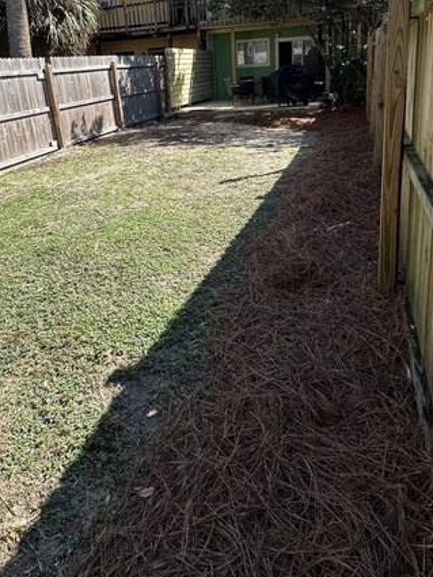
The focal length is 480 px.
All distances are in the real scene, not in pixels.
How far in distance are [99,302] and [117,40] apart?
55.0 feet

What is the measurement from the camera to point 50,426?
2.39 meters

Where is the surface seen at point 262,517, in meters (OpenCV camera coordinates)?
(0.15, 0.77, 1.93)

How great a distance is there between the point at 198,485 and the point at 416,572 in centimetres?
75

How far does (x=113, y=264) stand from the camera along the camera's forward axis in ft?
12.7

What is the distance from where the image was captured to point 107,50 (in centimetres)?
1736

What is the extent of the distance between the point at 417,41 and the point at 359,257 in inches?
64.2

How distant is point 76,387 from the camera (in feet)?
8.55

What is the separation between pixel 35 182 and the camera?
659 cm

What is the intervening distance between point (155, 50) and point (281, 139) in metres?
10.9

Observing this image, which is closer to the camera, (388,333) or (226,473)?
(226,473)

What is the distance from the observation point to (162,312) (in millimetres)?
3193

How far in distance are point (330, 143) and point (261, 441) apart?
6.38 m

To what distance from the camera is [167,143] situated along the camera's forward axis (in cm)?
898

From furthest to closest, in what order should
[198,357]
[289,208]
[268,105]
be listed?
[268,105], [289,208], [198,357]

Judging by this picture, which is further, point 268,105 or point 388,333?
point 268,105

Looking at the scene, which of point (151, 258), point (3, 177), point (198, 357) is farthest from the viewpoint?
point (3, 177)

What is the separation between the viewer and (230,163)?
7076 millimetres

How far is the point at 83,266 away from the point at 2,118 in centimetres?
468

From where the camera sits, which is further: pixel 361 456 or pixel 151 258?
pixel 151 258

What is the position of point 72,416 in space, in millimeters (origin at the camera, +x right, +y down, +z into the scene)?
(-692, 569, 2439)

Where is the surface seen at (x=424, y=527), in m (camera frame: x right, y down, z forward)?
(0.67, 0.74, 1.82)

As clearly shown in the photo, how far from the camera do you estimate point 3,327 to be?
3.13 m
